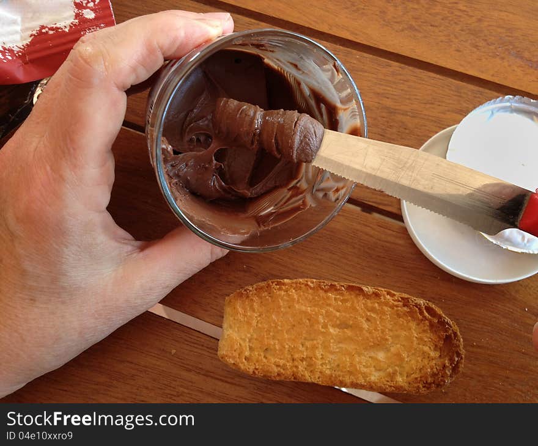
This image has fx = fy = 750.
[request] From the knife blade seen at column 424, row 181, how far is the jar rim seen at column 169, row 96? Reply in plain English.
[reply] They're about 8.8 cm apart.
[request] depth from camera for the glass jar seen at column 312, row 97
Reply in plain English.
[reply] Somewhere near 27.2 cm.
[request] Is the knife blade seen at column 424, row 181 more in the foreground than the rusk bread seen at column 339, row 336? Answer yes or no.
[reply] Yes.
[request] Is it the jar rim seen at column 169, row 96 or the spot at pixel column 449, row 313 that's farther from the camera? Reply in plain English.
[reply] The spot at pixel column 449, row 313, by depth.
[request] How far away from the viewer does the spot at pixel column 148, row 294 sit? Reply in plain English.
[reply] Its depth is about 29.2 cm.
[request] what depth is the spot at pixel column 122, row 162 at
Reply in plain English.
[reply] Its depth is about 31.4 cm.
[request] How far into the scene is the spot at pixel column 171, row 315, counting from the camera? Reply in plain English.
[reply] 31.2 cm or so.
